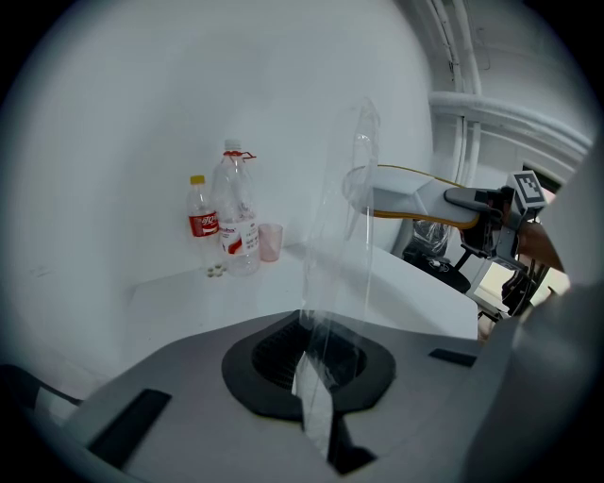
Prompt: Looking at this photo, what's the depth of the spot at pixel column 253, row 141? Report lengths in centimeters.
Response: Approximately 28.9 centimeters.

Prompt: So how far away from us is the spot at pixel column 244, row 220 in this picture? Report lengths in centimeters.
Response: Approximately 28.8 centimeters.

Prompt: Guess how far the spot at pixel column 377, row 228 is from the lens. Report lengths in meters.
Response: Approximately 0.895 meters.

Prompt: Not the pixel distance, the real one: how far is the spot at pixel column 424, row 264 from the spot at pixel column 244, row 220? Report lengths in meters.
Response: Approximately 1.437 meters.

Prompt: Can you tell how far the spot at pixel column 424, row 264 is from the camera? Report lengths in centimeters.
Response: Approximately 103.3 centimeters.

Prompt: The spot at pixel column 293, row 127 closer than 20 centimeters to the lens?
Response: Nope.

